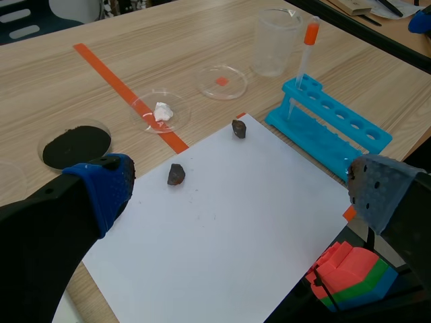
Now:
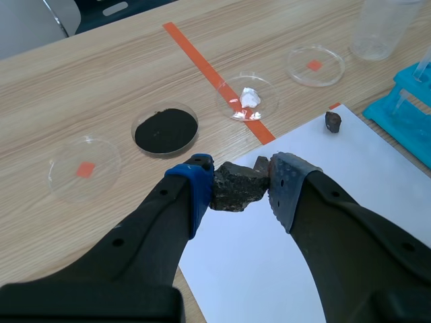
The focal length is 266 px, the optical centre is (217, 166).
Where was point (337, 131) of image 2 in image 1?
[243, 137]
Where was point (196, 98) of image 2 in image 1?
[109, 115]
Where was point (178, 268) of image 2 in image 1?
[94, 283]
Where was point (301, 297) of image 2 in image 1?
[219, 289]
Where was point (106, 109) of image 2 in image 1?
[8, 130]
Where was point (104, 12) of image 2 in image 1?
[10, 35]
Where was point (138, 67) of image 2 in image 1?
[46, 87]
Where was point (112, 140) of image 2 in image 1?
[15, 162]
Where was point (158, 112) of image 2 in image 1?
[69, 130]
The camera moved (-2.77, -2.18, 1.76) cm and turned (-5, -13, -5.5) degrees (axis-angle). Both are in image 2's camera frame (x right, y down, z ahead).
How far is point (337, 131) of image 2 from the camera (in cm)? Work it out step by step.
Match in image 1: (243, 137)
Lens distortion: small
With the camera's turn undone = (243, 137) rotated by (5, 13, 5.5) degrees = (311, 117)
Parallax in x = 311 - 337 = -26 px
Pixels from centre = 311 - 217 = 94 px
Depth = (focal length * move right - pixels from centre * move ahead) / parallax = (266 * (-2.77) - 94 * 1.76) / (-26) = (-736.82 - 165.44) / (-26) = -902.26 / (-26) = 34.7 cm
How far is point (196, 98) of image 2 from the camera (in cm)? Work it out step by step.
Match in image 1: (109, 115)
Lens distortion: small
With the camera's turn undone = (109, 115) rotated by (5, 13, 5.5) degrees = (179, 87)
Parallax in x = 179 - 196 = -17 px
Pixels from centre = 179 - 217 = -38 px
Depth = (focal length * move right - pixels from centre * move ahead) / parallax = (266 * (-2.77) - (-38) * 1.76) / (-17) = (-736.82 - (-66.88)) / (-17) = -669.94 / (-17) = 39.4 cm
